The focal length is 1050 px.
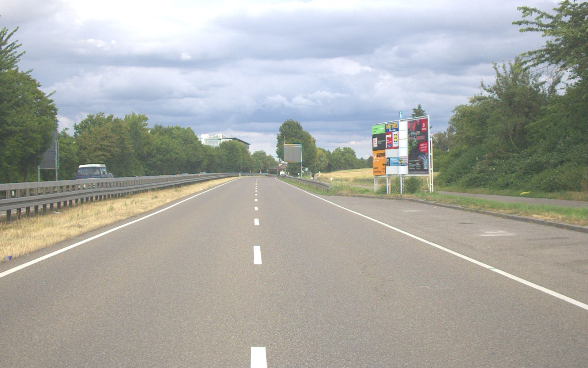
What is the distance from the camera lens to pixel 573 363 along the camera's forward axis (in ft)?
26.5

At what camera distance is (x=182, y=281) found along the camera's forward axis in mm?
14062

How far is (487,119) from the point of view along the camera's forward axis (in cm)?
7285

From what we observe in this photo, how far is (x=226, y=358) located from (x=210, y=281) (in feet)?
18.5

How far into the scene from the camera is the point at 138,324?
1022cm

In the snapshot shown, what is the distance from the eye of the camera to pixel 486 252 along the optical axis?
19195mm

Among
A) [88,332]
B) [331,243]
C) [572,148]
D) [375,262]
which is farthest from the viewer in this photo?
[572,148]

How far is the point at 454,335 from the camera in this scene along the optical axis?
9552mm

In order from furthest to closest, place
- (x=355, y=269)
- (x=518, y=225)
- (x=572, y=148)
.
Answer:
1. (x=572, y=148)
2. (x=518, y=225)
3. (x=355, y=269)

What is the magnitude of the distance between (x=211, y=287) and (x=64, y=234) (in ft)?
33.2

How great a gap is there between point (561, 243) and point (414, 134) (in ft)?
110

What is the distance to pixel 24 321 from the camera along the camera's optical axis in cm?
1041

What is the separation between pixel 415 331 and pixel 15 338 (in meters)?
3.65

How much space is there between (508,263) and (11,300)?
8219 mm

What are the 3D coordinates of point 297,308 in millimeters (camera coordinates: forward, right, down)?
(11537, 60, 1402)

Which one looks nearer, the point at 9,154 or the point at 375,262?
the point at 375,262

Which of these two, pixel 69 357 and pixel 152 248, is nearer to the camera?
pixel 69 357

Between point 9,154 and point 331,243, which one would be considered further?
point 9,154

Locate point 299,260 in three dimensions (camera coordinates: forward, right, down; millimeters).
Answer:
(17553, 115, 1330)

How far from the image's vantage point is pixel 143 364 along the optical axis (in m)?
8.17

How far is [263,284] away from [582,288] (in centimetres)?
409

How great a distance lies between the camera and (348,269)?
624 inches

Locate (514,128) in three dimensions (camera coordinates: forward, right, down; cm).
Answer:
(6166, 1307, -303)
